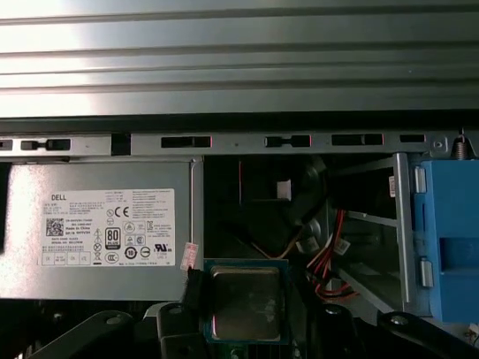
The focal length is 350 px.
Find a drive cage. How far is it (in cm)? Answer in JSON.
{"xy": [463, 236], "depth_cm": 17.5}
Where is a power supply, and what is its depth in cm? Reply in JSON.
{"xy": [84, 227], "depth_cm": 19.7}
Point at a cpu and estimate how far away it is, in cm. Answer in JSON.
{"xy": [244, 299], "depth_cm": 15.1}
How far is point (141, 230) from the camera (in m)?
0.20
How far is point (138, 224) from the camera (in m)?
0.20
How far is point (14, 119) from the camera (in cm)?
19.2
